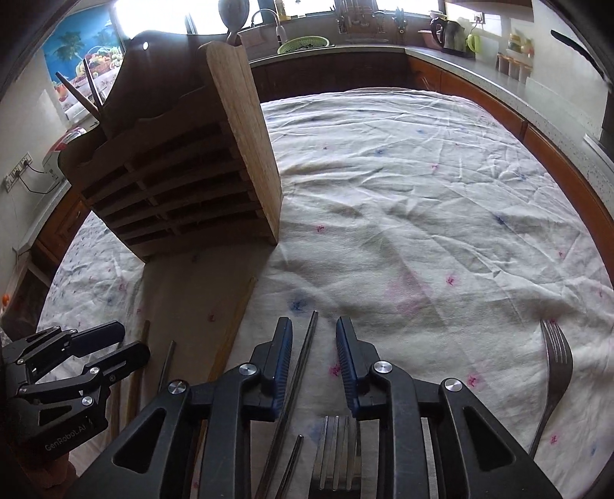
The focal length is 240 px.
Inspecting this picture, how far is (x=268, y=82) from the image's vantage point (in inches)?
37.55

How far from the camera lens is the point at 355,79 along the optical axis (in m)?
0.91

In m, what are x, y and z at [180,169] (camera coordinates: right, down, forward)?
(-0.076, -0.054, 0.114)

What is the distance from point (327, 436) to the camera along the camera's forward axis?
0.09 m

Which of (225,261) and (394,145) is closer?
(225,261)

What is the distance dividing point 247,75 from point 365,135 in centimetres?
16.8

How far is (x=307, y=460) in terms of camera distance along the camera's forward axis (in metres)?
0.09

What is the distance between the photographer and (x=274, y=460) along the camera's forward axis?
0.09m

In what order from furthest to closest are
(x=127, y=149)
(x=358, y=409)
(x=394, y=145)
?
(x=394, y=145), (x=127, y=149), (x=358, y=409)

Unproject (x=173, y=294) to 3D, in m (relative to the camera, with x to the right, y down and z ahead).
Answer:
(-0.106, 0.024, 0.158)

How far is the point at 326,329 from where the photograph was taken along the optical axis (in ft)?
0.42

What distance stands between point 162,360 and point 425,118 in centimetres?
39.5

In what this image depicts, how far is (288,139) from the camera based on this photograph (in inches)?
10.32

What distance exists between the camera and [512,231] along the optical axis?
13.7cm

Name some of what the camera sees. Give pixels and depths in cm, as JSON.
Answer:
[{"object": "fork", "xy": [335, 457], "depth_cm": 8.6}, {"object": "metal chopstick", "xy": [303, 361], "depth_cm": 11.9}]

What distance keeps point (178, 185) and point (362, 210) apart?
5.07 inches

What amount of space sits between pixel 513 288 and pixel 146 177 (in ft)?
0.81

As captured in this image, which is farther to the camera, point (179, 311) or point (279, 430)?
point (179, 311)
